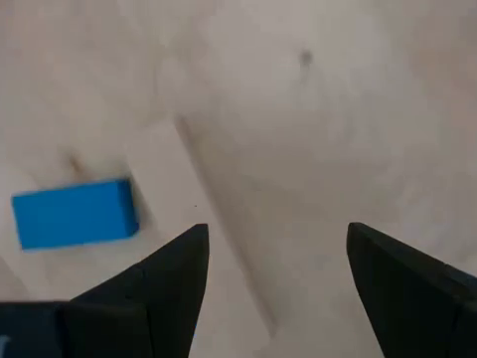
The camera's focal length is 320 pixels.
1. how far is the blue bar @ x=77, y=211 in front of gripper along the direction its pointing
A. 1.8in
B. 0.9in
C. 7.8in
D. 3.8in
A.
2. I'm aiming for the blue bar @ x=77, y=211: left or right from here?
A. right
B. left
B.
